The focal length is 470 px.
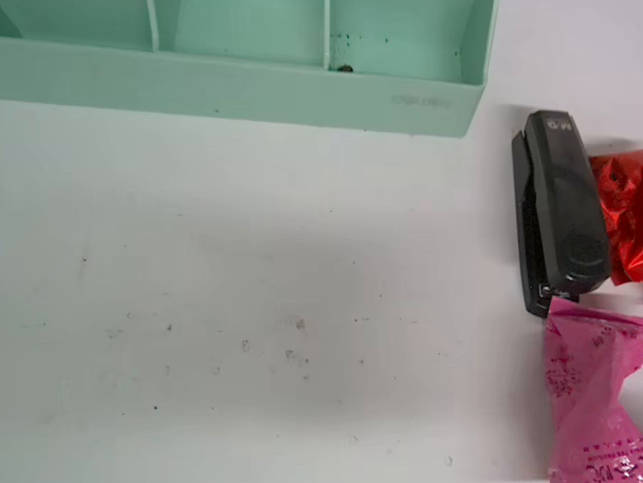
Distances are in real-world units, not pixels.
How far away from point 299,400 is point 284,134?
0.140 m

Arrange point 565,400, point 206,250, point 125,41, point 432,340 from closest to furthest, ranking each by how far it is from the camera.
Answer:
1. point 565,400
2. point 432,340
3. point 206,250
4. point 125,41

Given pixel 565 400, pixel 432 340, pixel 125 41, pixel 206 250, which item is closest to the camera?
pixel 565 400

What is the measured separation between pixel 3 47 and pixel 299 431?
21.4cm

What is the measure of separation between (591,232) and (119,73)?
0.799 feet

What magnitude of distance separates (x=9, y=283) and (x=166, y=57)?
0.126m

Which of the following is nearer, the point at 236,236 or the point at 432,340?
the point at 432,340

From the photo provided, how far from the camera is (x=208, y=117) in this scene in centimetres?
29.2

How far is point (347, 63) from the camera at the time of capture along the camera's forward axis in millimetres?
300

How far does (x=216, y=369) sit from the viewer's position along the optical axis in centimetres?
24.2

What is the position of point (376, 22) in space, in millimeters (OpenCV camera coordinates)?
(36, -121, 297)

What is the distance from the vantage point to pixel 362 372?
236 mm

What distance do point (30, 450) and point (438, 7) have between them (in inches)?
11.44

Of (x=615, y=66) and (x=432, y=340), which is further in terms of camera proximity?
(x=615, y=66)

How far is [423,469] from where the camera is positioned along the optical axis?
0.217 metres

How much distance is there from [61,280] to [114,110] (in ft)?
0.300

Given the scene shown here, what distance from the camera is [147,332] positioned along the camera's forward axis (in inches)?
9.87

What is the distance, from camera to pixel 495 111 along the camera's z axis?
0.287m

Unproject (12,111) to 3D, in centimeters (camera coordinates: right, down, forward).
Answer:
(-15.6, -6.1, 29.8)

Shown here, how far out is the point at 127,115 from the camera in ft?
0.968

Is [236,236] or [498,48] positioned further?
[498,48]

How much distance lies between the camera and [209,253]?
264mm

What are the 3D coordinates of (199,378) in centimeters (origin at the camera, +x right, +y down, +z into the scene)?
(-5.6, 6.2, 24.1)
